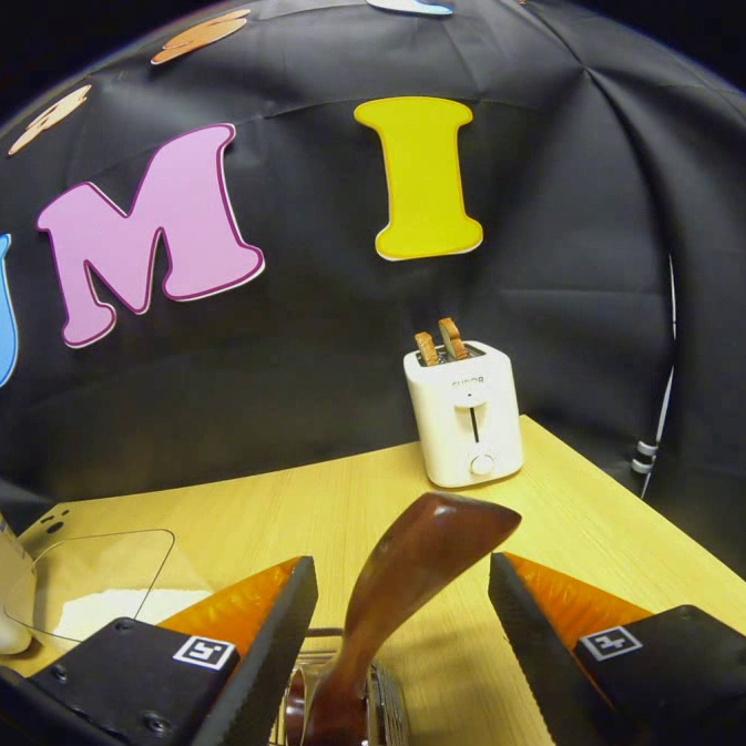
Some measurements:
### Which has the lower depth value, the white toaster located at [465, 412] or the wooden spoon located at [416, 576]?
It's the wooden spoon.

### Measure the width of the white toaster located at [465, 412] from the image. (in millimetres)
Close to 118mm.

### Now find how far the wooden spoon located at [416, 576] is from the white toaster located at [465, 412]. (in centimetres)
Best guess: 31.5cm.

